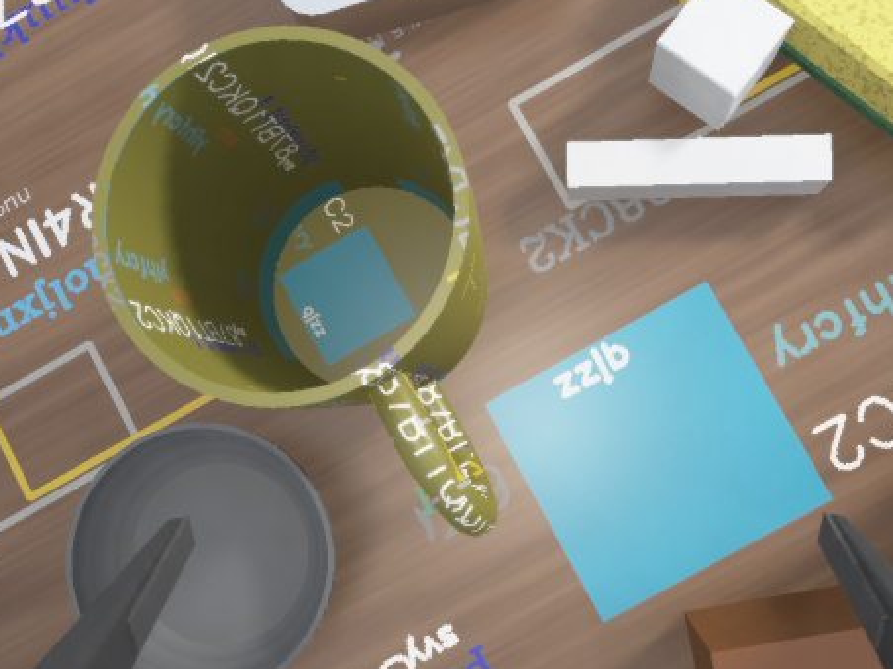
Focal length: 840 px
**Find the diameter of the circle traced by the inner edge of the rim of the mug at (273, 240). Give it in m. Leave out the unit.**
0.08

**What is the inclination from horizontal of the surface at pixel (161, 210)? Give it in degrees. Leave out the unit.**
88

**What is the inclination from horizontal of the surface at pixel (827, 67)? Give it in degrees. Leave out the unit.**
89

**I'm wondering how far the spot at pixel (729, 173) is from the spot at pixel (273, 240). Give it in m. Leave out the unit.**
0.14

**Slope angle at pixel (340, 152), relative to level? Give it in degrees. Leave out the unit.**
86

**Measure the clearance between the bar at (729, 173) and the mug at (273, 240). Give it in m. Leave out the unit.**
0.03

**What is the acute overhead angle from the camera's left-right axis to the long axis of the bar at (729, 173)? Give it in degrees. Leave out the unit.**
0

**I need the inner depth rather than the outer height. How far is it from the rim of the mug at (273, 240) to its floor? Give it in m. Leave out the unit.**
0.09

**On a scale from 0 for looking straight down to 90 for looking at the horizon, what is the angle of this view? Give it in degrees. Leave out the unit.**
11

